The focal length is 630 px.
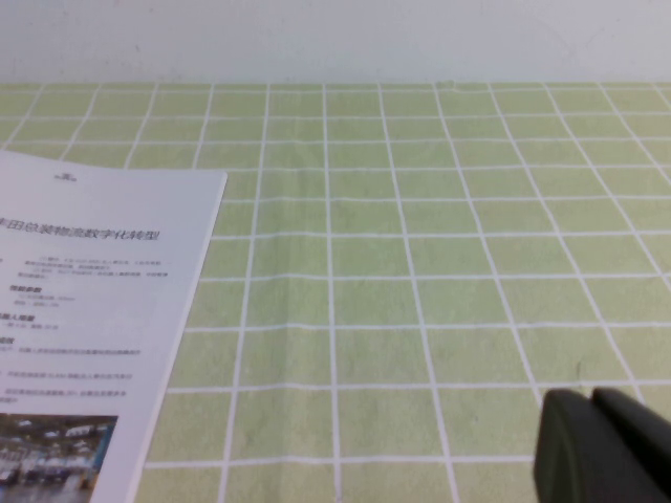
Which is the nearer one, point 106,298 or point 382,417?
point 382,417

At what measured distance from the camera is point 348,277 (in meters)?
0.374

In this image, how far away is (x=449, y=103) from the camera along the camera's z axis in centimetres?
54.8

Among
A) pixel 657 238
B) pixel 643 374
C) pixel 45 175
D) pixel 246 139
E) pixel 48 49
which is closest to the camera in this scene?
pixel 643 374

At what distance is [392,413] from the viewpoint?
0.987 feet

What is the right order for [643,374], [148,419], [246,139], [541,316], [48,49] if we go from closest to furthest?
[148,419]
[643,374]
[541,316]
[246,139]
[48,49]

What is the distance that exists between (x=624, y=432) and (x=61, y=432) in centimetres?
25.9

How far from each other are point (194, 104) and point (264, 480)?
35.9cm

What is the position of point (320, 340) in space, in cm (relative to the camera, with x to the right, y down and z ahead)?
(-0.7, 3.9, 33.5)

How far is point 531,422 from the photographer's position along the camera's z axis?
0.980 feet

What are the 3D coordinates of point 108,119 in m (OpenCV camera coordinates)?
(-0.180, -0.117, 0.513)

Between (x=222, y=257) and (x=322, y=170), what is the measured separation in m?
0.118

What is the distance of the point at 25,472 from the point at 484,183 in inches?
13.13

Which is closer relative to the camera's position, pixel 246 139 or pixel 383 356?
pixel 383 356

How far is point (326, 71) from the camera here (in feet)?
1.869

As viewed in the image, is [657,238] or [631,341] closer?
[631,341]

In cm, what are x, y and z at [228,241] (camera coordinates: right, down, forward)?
(-6.6, -1.5, 39.7)

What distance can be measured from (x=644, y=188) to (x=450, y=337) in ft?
0.708

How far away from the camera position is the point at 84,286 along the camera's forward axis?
362 millimetres

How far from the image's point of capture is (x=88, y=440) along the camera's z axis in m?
0.286

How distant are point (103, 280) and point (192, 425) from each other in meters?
0.118

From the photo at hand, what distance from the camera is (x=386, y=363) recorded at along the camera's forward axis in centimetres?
32.4

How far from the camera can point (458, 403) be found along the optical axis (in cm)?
30.6
